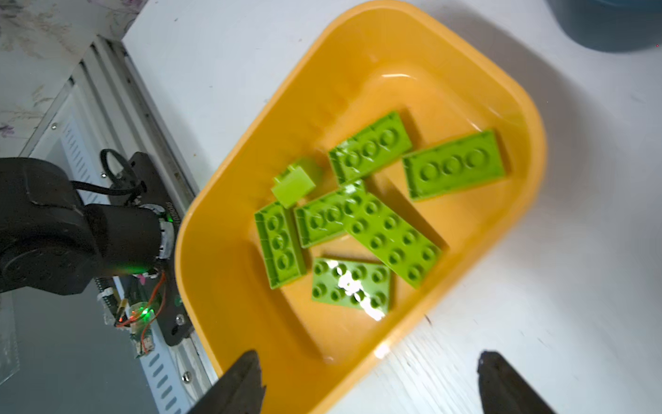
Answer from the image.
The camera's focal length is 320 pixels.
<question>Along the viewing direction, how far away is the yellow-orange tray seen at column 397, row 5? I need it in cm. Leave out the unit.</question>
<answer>18.1</answer>
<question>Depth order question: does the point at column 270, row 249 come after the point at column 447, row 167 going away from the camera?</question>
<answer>yes</answer>
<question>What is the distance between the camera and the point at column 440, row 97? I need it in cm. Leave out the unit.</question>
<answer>22.5</answer>
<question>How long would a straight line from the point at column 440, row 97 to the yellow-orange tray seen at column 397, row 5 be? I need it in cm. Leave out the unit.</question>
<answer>7.1</answer>
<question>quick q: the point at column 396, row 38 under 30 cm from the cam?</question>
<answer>yes</answer>
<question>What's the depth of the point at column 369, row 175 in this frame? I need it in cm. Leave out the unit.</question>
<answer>24.2</answer>
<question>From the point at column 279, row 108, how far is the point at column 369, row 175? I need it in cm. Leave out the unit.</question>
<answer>8.1</answer>
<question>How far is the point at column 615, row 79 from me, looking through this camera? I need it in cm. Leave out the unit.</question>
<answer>17.5</answer>
